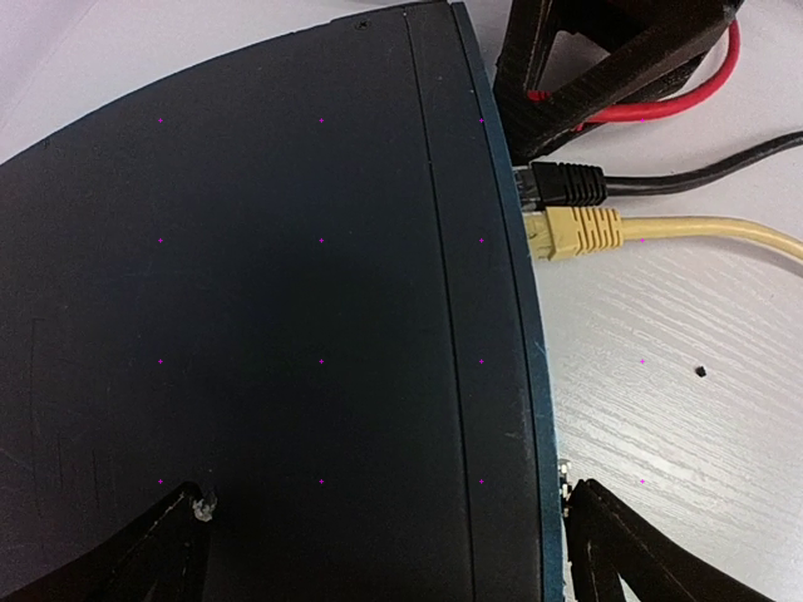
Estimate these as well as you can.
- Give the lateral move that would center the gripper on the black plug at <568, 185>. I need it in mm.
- Right 56 millimeters.
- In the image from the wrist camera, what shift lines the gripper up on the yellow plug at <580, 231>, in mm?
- Right 58 millimeters; up 53 millimeters.
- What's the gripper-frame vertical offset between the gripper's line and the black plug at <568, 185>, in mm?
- Up 66 millimeters.
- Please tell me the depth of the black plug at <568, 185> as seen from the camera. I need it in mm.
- Approximately 123 millimeters.
